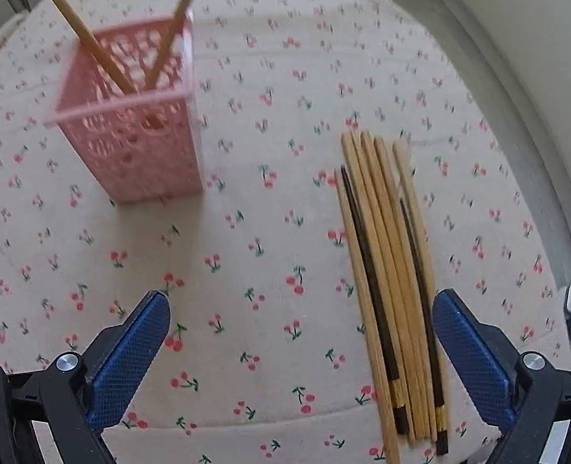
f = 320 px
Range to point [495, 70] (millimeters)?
about 704 mm
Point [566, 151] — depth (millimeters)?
about 514 mm
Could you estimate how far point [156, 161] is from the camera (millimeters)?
about 173 mm
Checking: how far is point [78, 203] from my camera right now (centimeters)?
about 21.0 cm
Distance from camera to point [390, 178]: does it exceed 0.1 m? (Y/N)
Y
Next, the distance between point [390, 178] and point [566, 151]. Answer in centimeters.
about 63.2 cm
